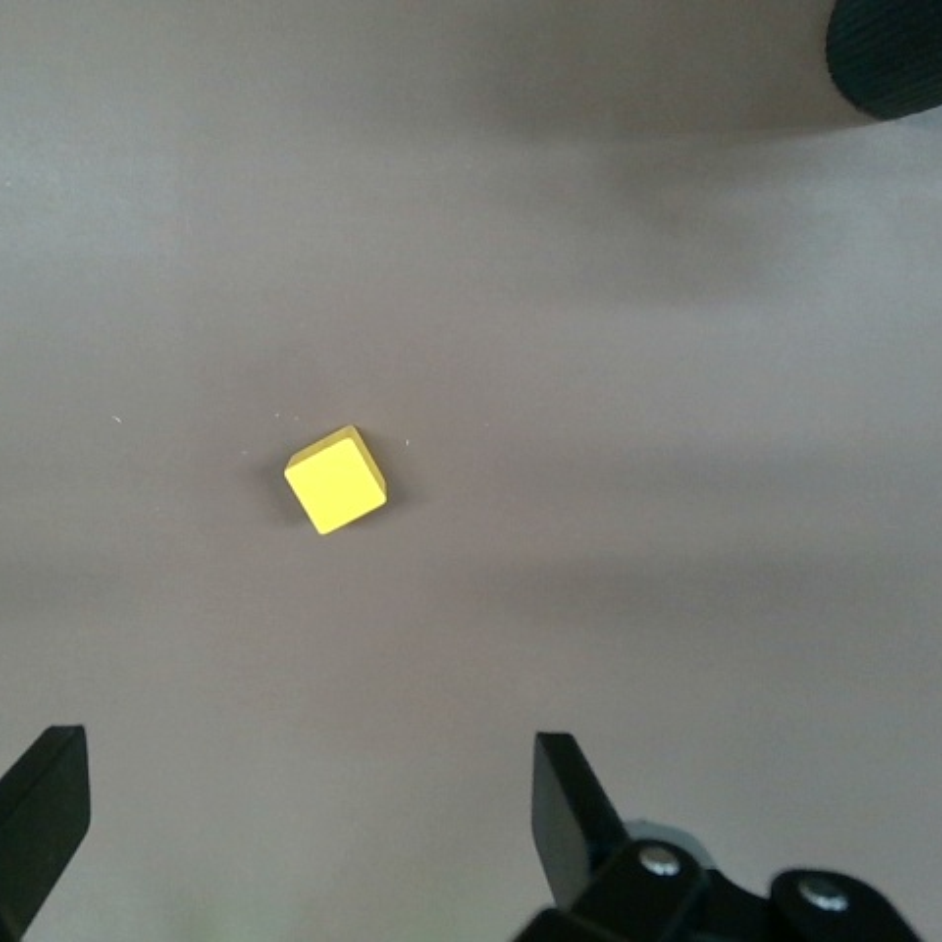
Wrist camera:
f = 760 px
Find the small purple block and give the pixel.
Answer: No small purple block in view, so I can't say.
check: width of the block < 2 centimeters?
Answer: no
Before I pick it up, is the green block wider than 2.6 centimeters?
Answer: I can't see the green block here.
